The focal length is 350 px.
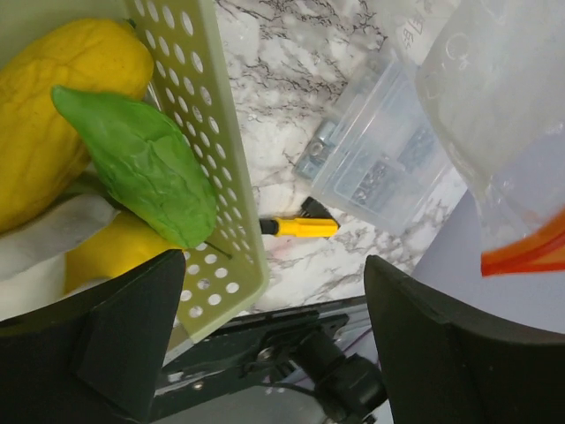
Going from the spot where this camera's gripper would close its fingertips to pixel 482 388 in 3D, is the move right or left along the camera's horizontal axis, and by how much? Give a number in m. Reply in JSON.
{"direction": "right", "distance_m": 0.039}

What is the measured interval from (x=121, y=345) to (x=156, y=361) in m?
0.029

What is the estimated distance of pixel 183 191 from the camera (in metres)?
0.166

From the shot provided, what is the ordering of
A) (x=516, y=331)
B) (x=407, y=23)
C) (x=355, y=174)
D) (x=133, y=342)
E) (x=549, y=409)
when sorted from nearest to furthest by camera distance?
(x=549, y=409), (x=516, y=331), (x=133, y=342), (x=407, y=23), (x=355, y=174)

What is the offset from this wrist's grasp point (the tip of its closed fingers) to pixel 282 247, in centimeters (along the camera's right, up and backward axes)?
(0.3, -1.5, -22.7)

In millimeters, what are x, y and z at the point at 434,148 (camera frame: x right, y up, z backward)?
(194, 87, -444)

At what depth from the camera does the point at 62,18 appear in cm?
15.9

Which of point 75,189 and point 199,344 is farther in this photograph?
point 199,344

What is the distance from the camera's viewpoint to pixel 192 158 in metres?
0.170

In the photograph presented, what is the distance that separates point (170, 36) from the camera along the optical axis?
0.148 m

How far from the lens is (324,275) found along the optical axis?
1.552 feet

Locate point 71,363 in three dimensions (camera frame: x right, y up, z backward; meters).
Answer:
(-0.043, -0.030, -0.069)

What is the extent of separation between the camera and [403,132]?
383mm

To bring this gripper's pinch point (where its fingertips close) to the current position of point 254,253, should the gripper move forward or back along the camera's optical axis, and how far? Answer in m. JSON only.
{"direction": "forward", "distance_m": 0.071}

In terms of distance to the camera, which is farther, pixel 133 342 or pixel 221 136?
pixel 221 136

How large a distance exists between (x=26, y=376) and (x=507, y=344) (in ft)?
0.251

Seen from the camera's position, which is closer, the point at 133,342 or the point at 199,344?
the point at 133,342

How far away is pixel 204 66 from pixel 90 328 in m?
0.109

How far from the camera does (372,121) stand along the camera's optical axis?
339 millimetres

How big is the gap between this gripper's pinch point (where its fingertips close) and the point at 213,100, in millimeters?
74

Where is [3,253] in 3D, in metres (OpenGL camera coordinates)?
(-0.106, -0.014, -0.129)

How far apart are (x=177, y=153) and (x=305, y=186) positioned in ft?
0.654

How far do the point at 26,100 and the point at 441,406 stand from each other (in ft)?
0.576

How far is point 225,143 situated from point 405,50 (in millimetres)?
246

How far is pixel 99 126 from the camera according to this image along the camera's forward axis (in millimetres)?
129

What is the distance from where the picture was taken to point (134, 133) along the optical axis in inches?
5.38

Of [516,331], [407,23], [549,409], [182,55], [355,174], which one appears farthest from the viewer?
[355,174]
